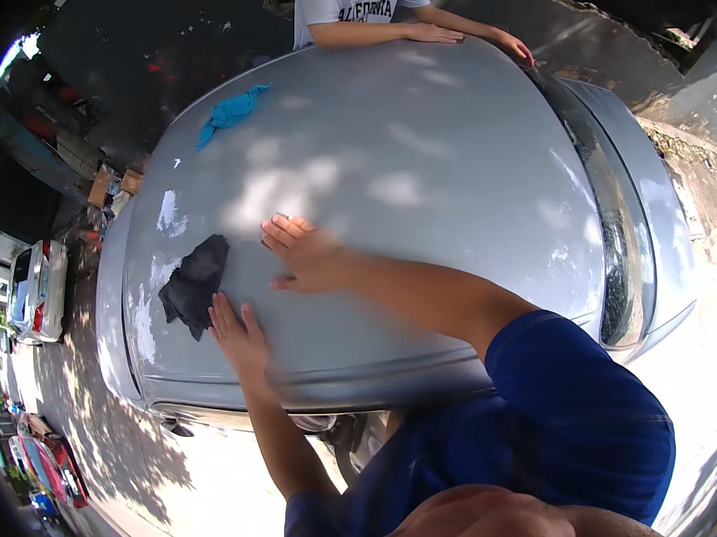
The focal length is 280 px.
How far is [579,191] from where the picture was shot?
0.42m

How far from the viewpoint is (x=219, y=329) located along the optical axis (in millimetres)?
485

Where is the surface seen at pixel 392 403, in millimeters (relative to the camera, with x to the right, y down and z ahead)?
(61, 248, 467)

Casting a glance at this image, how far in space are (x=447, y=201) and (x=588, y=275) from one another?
32.8 cm

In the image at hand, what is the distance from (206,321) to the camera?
0.51m

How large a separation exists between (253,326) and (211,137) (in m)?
0.54

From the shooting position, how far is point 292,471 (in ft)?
1.17

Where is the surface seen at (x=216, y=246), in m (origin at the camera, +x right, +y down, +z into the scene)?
(-0.302, -0.048, 0.539)

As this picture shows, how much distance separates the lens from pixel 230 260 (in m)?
0.53

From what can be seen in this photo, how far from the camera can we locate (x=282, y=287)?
1.515ft

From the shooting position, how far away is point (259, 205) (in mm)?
533

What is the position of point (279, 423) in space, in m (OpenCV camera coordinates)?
(-0.138, 0.260, 0.405)

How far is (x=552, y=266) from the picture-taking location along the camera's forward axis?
421mm

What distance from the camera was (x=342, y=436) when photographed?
0.93 metres
